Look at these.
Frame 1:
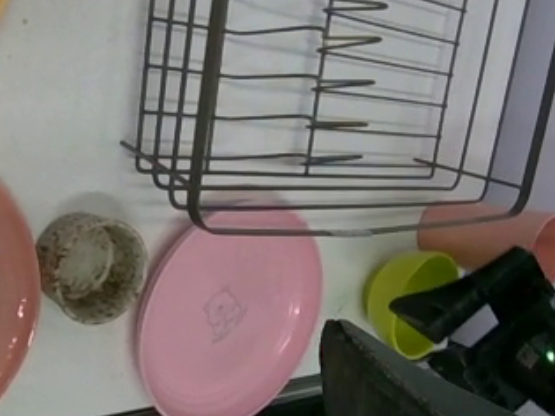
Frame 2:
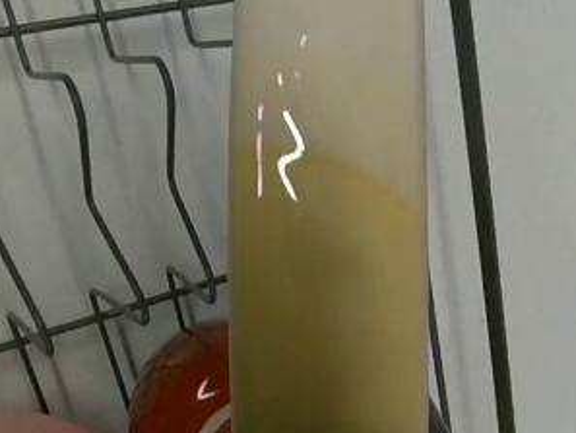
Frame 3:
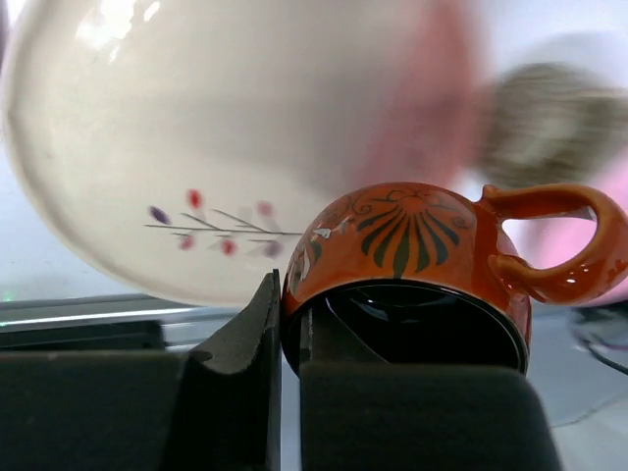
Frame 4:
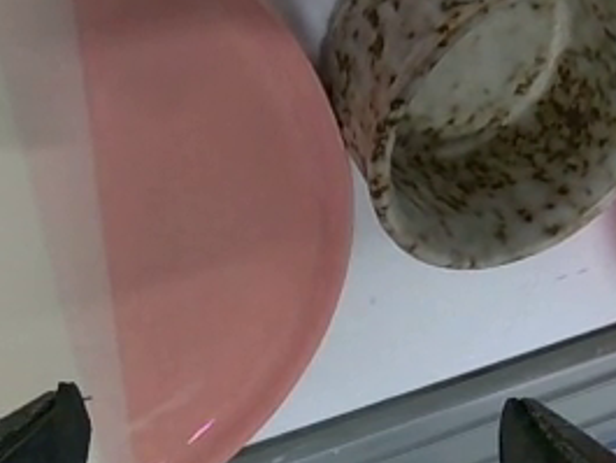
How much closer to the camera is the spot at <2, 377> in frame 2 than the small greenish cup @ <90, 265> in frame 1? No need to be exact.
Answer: 6 inches
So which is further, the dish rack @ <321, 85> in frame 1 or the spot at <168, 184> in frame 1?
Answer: The dish rack @ <321, 85> in frame 1
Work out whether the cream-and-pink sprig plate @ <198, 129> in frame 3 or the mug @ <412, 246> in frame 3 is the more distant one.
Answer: The cream-and-pink sprig plate
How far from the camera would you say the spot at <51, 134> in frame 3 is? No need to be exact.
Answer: About 6 inches
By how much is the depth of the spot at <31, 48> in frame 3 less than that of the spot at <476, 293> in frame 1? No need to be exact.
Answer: 17 inches
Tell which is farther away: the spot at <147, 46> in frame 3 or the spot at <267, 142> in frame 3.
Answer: The spot at <267, 142> in frame 3
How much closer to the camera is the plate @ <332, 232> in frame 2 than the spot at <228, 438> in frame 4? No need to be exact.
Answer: 8 inches
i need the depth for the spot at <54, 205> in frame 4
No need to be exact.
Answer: About 8 inches
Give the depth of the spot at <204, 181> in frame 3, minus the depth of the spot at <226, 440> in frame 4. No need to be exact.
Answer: -3 inches
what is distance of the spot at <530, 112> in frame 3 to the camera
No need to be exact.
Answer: About 8 inches
